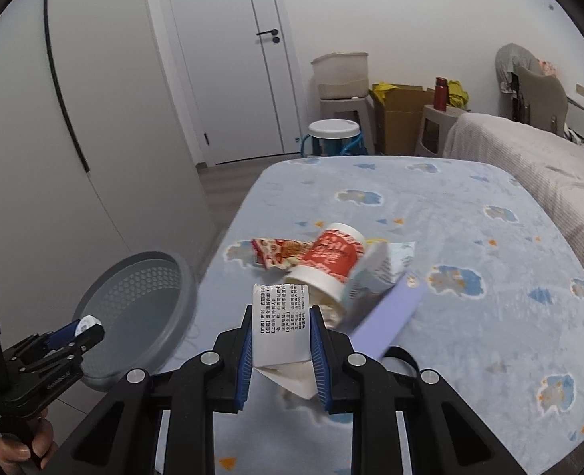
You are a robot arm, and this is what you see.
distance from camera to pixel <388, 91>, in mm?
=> ~1183 mm.
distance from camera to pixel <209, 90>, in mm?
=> ~1605 mm.
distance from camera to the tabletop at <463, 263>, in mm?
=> ~284 mm.
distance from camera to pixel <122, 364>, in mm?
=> ~357 mm.
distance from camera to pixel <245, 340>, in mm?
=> ~87 mm.
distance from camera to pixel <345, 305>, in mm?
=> ~216 mm.
